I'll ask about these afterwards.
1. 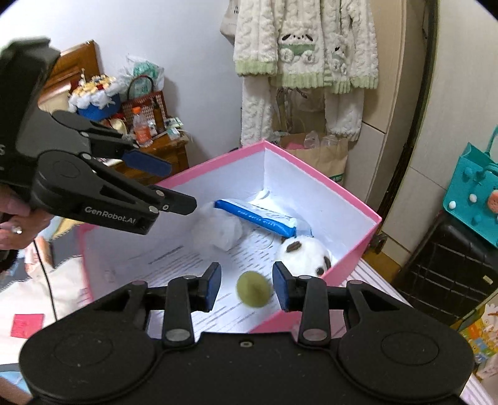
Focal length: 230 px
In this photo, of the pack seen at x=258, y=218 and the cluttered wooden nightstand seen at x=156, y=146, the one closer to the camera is the pack.
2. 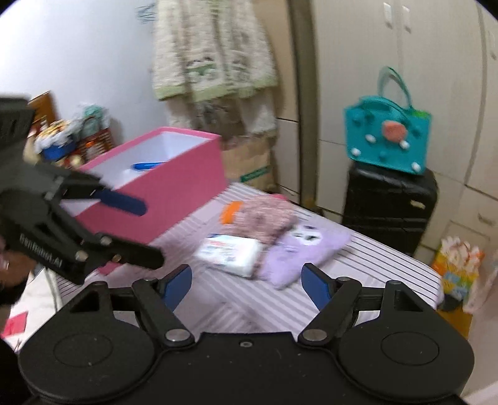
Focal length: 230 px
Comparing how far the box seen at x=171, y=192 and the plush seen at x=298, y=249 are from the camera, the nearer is the plush.
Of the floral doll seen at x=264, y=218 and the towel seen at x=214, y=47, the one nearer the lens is the floral doll.
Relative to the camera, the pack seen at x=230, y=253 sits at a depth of 27.1 centimetres.
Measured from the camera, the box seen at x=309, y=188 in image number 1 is 29.8 centimetres away.
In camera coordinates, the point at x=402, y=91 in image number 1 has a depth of 71.1 centimetres.
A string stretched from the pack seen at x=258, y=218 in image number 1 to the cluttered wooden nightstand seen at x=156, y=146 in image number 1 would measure 76.7 centimetres.
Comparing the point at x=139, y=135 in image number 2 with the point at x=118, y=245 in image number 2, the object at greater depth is the point at x=139, y=135 in image number 2.
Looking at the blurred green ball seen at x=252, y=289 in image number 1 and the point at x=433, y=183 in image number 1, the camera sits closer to the blurred green ball seen at x=252, y=289 in image number 1.
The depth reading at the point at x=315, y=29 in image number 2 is 67.2 centimetres.
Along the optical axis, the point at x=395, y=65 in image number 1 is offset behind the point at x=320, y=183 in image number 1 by 36.5 centimetres.
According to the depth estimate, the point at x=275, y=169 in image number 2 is 142.1 centimetres from the camera.
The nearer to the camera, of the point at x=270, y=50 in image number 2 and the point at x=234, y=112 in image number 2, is the point at x=270, y=50 in image number 2.
